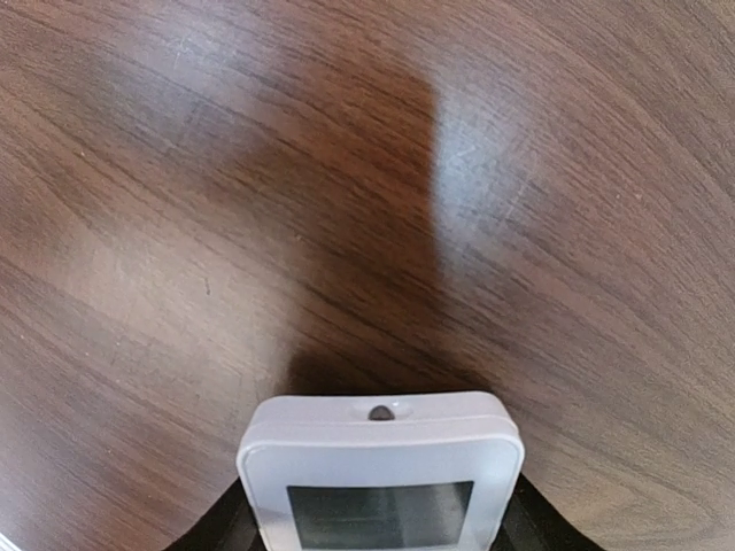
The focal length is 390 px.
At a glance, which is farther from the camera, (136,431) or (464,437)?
(136,431)

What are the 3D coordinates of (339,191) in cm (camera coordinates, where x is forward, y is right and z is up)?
(7.5, -0.7, 1.6)

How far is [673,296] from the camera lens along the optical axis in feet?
0.257

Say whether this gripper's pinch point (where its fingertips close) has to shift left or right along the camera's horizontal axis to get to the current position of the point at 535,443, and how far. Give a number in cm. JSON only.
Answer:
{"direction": "right", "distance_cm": 4.2}

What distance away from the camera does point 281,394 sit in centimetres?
8.9

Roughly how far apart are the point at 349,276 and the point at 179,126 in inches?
1.94

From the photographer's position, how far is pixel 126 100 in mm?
71

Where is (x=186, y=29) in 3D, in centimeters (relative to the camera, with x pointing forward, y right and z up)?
(6.6, -4.0, 5.3)

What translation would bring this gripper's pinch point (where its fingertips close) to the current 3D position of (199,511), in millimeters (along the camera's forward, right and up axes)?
(14, -61, -26)

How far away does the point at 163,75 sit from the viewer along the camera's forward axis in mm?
69

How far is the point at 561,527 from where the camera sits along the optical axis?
0.056 metres

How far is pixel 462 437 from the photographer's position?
63mm

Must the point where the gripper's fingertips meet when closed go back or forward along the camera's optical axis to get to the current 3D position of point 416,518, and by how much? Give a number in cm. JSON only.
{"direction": "back", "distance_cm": 2.4}

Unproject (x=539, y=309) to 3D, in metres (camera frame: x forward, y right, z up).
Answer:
(0.081, 0.037, -0.008)

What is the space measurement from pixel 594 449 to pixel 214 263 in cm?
11.3

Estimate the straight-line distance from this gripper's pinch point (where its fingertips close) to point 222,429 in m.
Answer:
0.044

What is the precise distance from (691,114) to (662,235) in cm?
3.1

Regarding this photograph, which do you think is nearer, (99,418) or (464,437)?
(464,437)

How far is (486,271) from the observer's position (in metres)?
0.079

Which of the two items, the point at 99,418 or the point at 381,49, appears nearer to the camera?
the point at 381,49

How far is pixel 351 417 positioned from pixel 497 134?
6.1 centimetres

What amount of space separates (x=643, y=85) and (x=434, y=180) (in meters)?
0.054

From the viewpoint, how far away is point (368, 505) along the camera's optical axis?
6.7cm

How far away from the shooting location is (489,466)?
6.5cm

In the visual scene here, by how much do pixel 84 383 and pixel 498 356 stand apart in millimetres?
119
